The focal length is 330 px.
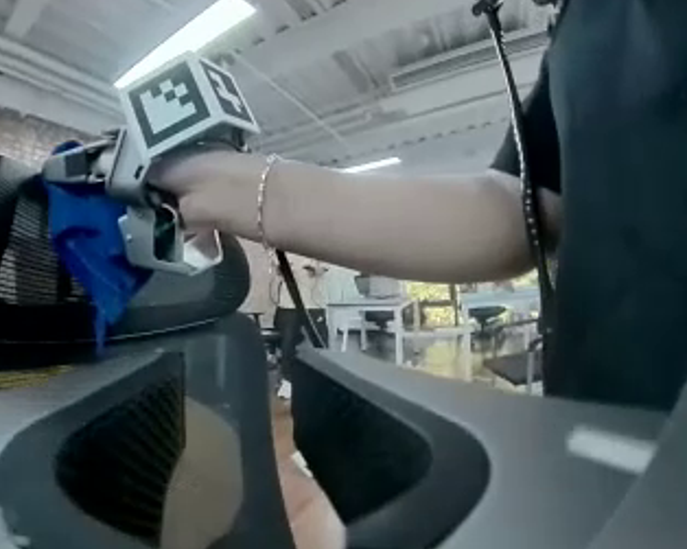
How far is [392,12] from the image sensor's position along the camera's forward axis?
190.3 centimetres

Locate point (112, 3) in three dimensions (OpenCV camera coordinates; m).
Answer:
(-1.429, -1.767, 1.323)

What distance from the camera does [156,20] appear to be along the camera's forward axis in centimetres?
161.4

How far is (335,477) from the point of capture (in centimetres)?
10.7

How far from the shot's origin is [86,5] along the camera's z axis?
1255mm

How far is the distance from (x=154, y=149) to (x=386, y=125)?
4174mm

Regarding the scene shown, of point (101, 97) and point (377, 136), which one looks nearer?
point (101, 97)

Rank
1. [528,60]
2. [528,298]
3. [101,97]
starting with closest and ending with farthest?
[101,97], [528,60], [528,298]

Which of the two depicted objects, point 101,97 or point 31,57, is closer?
point 31,57

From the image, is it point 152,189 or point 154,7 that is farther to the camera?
point 154,7

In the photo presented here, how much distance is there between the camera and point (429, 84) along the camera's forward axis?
2.846 metres

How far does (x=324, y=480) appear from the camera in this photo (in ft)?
0.369

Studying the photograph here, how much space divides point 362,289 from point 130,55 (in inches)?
137.25

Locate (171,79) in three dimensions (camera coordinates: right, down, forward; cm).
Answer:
(-11.2, -13.1, 17.6)

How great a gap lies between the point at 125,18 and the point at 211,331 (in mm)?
2478

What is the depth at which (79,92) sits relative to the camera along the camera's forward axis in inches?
69.27

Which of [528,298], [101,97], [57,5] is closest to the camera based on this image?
[57,5]

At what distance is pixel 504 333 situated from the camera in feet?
12.425

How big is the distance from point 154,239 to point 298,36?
103.35 inches

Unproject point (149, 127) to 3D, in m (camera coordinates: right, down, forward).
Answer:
(-0.126, -0.095, 0.179)

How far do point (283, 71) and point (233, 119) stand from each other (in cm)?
261.1

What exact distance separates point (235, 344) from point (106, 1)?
2434mm

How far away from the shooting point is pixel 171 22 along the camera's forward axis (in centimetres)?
167.5
